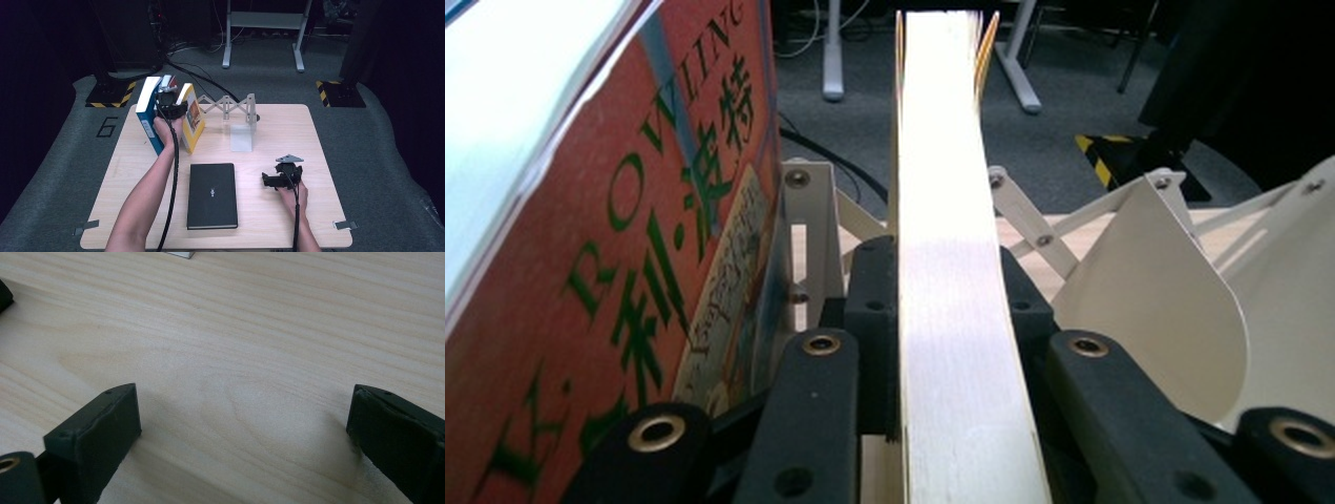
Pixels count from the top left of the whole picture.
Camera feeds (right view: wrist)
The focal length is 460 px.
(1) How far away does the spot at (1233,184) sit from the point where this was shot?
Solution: 153.8 cm
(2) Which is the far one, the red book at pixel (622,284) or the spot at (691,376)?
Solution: The spot at (691,376)
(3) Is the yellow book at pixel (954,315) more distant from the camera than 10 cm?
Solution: No
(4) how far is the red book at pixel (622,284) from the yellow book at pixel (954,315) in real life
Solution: 5.2 cm
